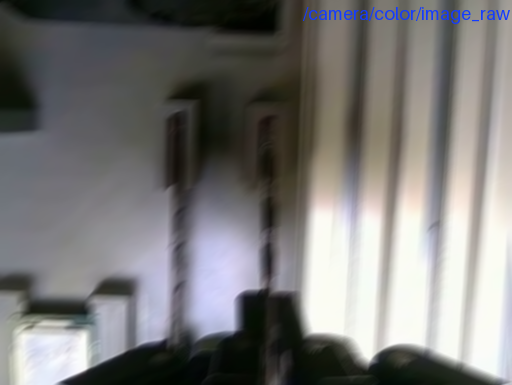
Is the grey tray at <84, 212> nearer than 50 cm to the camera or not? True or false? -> true
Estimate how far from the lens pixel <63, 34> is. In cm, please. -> 20.4
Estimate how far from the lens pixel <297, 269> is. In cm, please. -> 22.8
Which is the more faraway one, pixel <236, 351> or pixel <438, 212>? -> pixel <438, 212>
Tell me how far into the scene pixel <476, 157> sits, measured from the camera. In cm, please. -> 22.4
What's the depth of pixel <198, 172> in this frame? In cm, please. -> 21.4
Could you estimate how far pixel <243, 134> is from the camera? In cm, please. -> 21.4
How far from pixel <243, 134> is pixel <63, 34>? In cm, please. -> 8.9
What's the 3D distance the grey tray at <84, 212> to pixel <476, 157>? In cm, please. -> 17.6
